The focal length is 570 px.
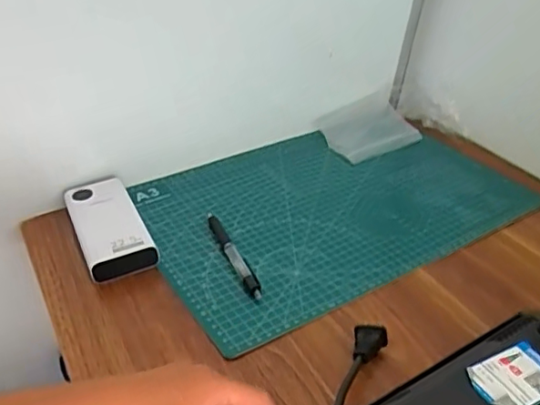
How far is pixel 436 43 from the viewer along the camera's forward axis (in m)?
0.808

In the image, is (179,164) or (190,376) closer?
(190,376)

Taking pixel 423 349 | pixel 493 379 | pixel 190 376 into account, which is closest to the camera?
pixel 190 376

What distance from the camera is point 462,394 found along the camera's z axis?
1.318ft

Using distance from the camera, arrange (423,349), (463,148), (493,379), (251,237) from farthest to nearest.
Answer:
(463,148) > (251,237) > (423,349) > (493,379)

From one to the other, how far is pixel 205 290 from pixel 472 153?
44.3 cm

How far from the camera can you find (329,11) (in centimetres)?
71.7

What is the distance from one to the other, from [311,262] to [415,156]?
0.879ft

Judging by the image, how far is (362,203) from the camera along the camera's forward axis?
681 millimetres

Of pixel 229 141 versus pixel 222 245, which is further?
pixel 229 141

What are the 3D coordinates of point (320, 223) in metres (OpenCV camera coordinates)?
(0.057, 0.024, 0.645)

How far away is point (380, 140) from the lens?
2.631 feet

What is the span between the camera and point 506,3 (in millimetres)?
810

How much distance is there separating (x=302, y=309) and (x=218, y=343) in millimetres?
86

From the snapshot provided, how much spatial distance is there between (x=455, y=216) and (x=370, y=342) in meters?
0.249

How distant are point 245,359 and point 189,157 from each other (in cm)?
32.8

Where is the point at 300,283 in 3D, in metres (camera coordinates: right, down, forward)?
(0.031, 0.080, 0.565)

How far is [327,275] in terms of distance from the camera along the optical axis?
0.573 metres

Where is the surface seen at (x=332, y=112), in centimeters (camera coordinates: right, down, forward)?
(9.1, -13.0, 82.9)

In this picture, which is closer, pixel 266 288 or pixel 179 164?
pixel 266 288

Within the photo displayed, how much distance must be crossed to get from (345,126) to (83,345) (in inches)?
19.08

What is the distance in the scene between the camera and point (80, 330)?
516mm

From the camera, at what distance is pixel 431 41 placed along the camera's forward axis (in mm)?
811
